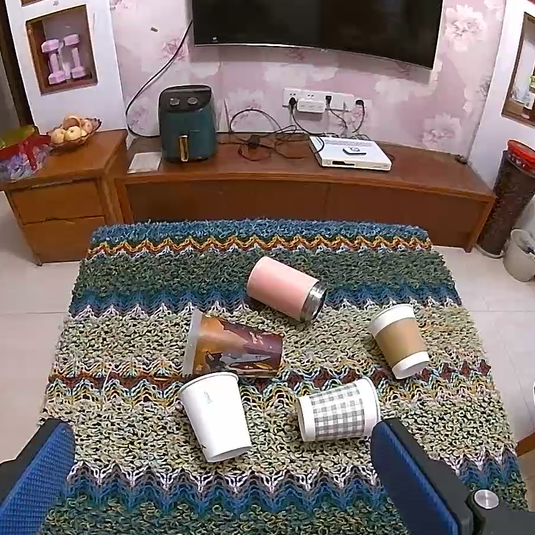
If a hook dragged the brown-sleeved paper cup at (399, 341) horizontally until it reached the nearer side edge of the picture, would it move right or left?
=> Right
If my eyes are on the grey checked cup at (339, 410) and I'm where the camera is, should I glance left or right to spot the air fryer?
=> Left
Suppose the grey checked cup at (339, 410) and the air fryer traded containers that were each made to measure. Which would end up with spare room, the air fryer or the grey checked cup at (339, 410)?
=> The grey checked cup
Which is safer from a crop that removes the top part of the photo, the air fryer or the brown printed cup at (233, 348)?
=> The brown printed cup
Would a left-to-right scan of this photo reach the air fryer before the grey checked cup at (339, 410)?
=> Yes
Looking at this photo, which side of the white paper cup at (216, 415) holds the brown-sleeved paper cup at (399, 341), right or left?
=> Right
